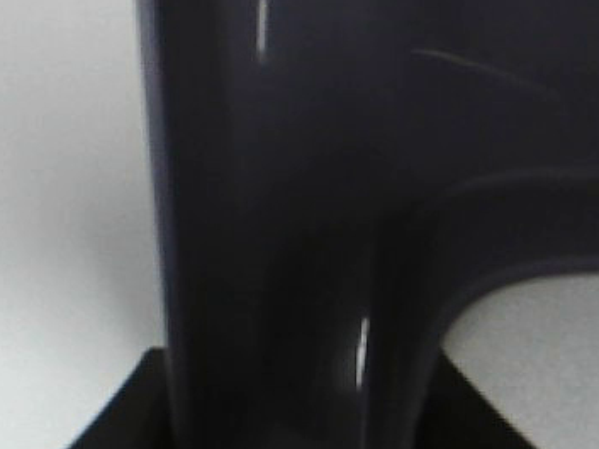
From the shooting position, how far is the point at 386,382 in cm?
12.0

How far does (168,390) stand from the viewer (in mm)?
103

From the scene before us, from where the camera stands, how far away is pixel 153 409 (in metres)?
0.098

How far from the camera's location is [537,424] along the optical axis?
0.425 feet

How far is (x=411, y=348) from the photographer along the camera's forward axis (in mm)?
117
